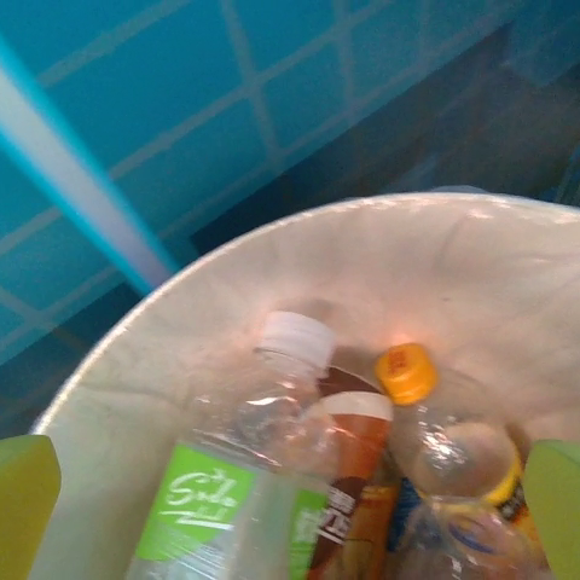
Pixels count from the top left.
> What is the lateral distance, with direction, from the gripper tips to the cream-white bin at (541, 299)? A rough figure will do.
103 millimeters to the right
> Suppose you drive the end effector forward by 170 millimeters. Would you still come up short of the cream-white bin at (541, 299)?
No
